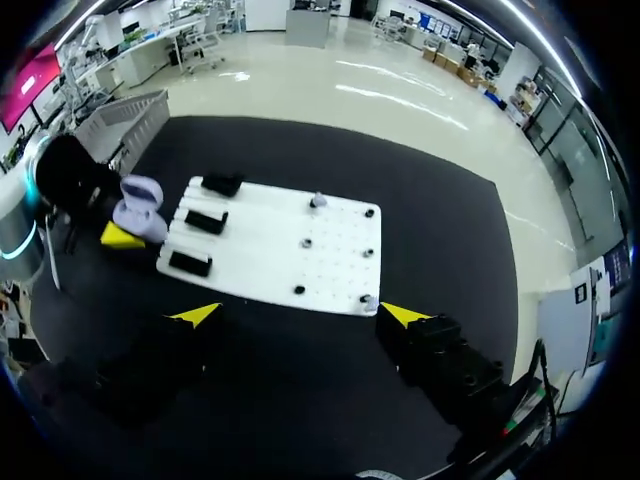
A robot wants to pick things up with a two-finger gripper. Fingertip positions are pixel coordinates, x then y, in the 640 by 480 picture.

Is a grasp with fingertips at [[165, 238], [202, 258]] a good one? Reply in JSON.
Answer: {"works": false, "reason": "finger_hits_object"}

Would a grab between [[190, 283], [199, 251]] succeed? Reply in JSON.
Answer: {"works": true}

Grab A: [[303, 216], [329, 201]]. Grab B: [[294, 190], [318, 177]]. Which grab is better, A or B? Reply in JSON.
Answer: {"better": "A", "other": "misses"}

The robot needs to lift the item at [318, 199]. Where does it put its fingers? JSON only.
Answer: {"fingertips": [[298, 208], [335, 207]]}

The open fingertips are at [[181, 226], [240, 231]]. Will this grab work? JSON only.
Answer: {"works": true}

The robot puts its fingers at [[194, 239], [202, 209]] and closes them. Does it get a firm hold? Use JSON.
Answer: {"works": true}

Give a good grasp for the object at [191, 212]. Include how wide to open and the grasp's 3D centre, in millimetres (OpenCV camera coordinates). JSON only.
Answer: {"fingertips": [[205, 240], [214, 212]], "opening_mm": 41, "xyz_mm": [-128, -10, 257]}

